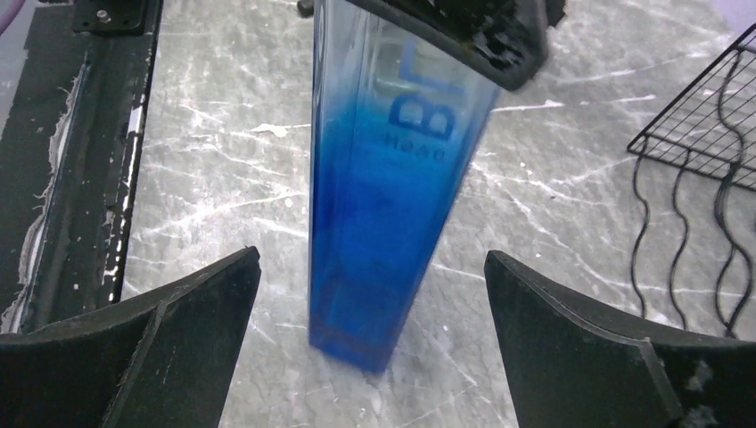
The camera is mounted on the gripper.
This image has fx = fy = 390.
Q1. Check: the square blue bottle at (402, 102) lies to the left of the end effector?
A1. No

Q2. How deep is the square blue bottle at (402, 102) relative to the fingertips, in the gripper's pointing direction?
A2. In the gripper's forward direction, the gap from the tips to the square blue bottle at (402, 102) measures 0.034 m.

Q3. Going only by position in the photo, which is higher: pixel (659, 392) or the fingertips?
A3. The fingertips are higher in the photo.

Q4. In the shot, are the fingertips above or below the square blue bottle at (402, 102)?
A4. The fingertips appear below the square blue bottle at (402, 102) in the shot.

